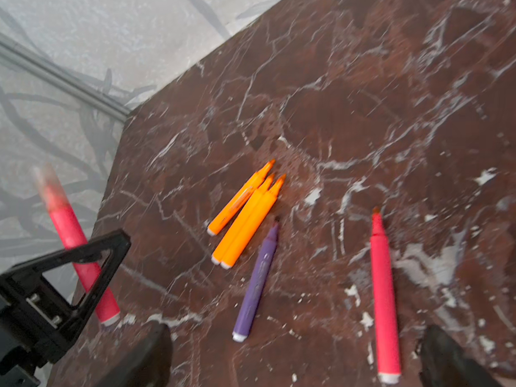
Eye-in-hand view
What's the distance between the gripper's fingertips and the purple pen? Round it. 21 centimetres
